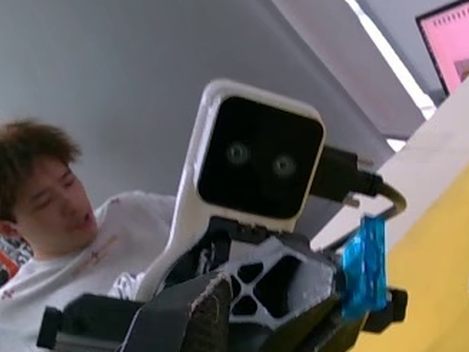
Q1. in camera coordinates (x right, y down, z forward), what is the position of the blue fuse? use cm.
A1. 1.2, 0.4, 11.0

